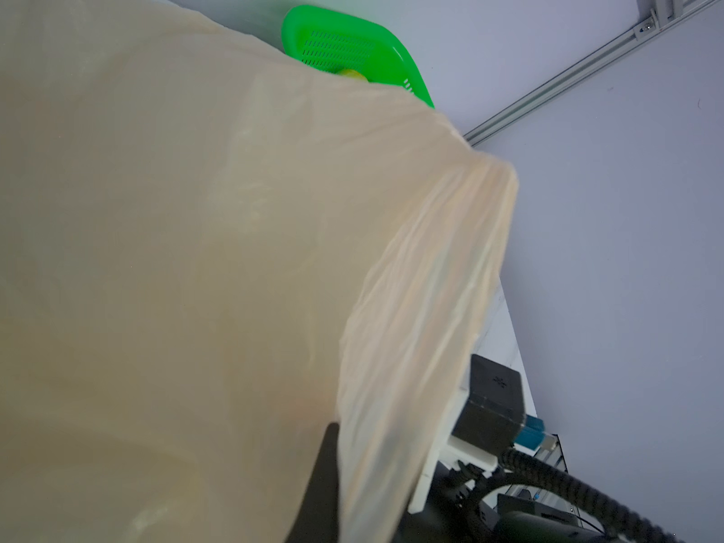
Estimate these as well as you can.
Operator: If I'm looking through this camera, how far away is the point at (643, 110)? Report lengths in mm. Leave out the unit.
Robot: 617
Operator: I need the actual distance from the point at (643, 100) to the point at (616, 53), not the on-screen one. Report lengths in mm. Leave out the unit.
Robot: 102
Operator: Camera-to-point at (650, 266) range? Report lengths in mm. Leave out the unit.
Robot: 626
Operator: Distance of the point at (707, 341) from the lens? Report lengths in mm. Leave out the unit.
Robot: 583
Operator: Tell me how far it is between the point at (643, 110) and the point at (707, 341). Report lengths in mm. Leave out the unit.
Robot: 416
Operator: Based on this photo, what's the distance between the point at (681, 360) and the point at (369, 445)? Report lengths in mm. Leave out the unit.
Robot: 798
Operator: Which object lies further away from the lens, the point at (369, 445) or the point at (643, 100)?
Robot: point at (643, 100)
